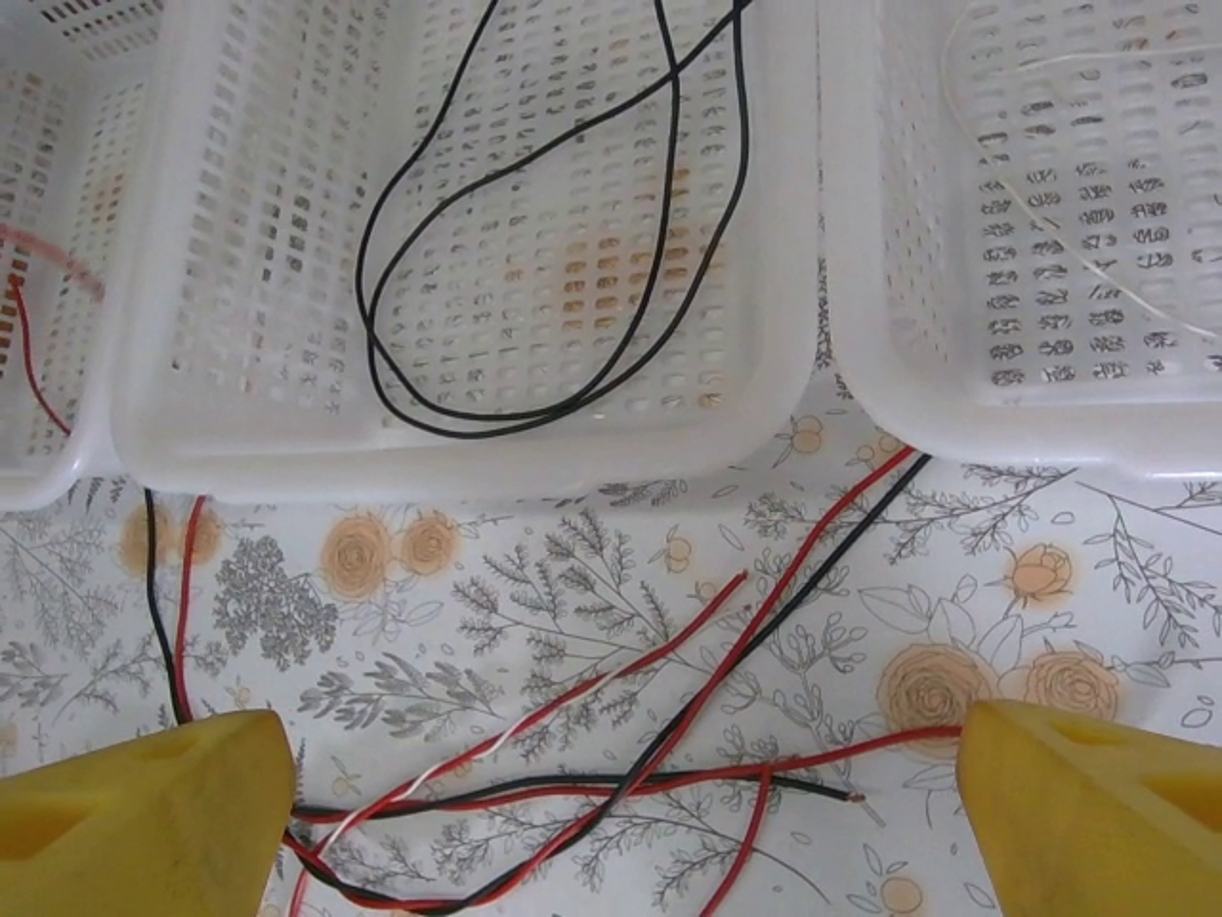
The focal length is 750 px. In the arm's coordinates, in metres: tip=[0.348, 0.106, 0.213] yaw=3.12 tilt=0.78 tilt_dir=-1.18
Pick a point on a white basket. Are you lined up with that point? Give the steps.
White basket: at (294, 104)
Spot straight below the gripper: (822, 686)
Error right in the image ≈ -0.213 m
Error up in the image ≈ 0.268 m
Image right, in the arm's axes = (cos(yaw), sin(yaw)) = (cos(3.12), sin(3.12)) = (-1.000, 0.022)
Image up, in the arm's axes = (-sin(yaw), cos(yaw)) = (-0.022, -1.000)
Move = error right * image right + error up * image up = -0.213 * (-1.000, 0.022) + 0.268 * (-0.022, -1.000) = (0.207, -0.273) m
New position = tip + move = (0.348, 0.106) + (0.207, -0.273) = (0.555, -0.167) m
Distance to move = sqrt(0.207^2 + (-0.273)^2) = 0.343 m
Lined up (within 0.02 m)? 0.343 >= 0.02, so no
